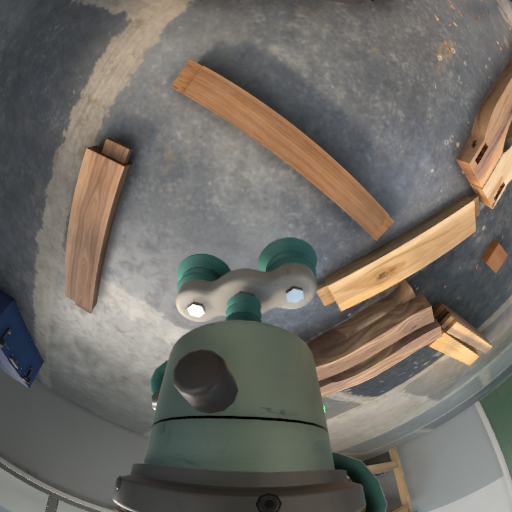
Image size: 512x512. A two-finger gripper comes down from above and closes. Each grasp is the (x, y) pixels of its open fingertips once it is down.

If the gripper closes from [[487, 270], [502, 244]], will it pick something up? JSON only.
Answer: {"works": true}

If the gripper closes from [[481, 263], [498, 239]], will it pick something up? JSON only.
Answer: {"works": true}

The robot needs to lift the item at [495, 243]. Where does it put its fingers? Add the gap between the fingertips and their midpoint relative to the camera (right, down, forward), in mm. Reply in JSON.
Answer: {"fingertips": [[485, 267], [501, 242]], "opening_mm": 85, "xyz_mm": [650, -2, 426]}

